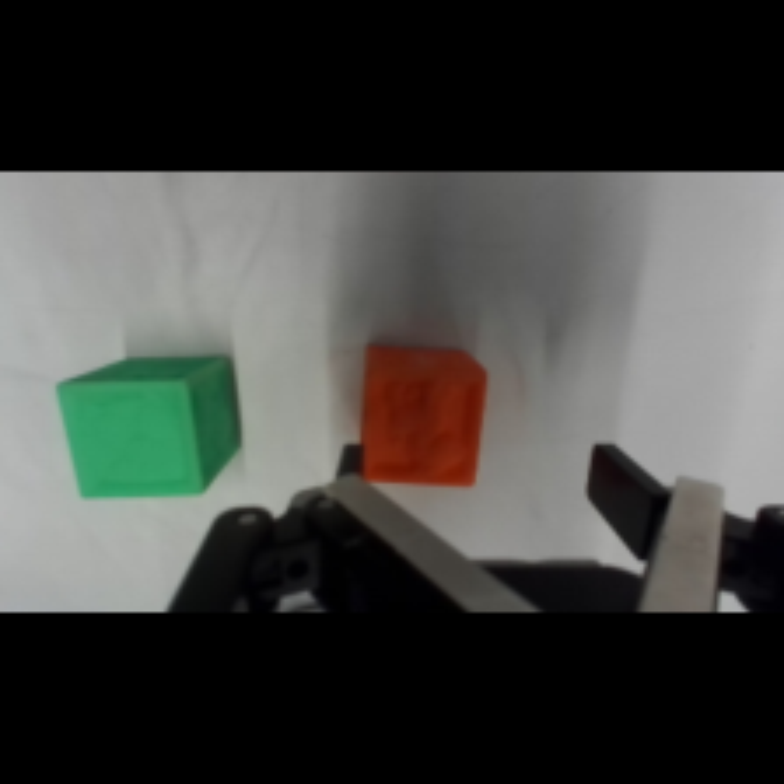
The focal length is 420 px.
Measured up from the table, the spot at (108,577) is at 0.0 cm.
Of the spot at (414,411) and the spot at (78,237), the spot at (78,237) is lower.
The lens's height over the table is 22.4 cm.
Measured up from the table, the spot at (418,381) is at 5.4 cm.
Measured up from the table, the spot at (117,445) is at 4.9 cm.
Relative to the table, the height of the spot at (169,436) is 4.9 cm.
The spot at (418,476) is 5.2 cm above the table.
